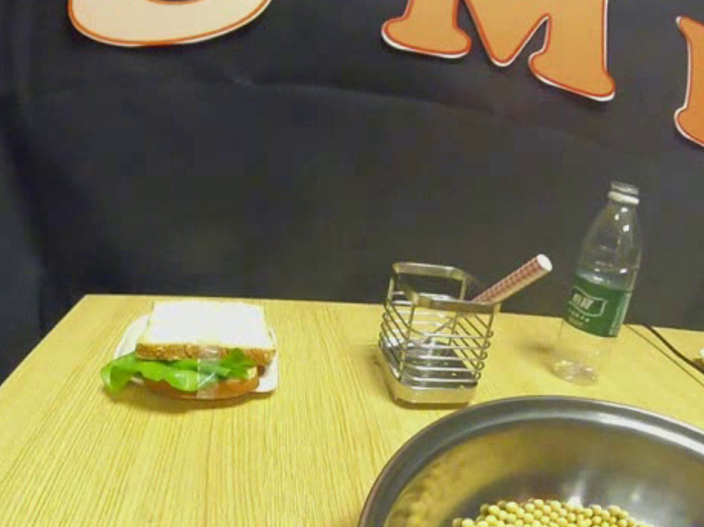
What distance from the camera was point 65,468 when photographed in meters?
0.234

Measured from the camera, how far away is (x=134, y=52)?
21.36 inches

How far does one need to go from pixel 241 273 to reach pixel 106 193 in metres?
0.229

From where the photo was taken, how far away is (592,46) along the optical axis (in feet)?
2.028

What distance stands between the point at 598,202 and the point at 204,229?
23.09 inches

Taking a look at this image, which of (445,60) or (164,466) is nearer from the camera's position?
(164,466)

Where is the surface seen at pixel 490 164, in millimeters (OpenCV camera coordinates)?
(193, -164, 663)

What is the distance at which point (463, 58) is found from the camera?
61.0 centimetres

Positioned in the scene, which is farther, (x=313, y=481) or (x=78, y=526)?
(x=313, y=481)

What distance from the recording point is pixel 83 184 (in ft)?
1.941

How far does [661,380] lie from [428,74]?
0.516 metres

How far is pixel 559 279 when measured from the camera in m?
0.735

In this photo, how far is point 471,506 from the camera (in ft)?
0.754

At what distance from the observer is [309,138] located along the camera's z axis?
0.624 m

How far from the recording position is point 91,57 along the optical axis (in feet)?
1.744

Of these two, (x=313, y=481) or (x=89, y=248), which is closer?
(x=313, y=481)

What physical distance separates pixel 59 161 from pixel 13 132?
0.093 m

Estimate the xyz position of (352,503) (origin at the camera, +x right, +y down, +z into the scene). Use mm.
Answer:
(3, 157, 254)

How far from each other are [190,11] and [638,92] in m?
0.655

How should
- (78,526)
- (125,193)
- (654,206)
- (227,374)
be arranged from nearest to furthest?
(78,526) → (227,374) → (125,193) → (654,206)

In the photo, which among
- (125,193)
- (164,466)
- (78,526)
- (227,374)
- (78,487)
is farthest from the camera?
(125,193)

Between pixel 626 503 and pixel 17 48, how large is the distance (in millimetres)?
851

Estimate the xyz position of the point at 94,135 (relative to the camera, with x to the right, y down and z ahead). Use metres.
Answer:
(-0.328, -0.212, 0.573)
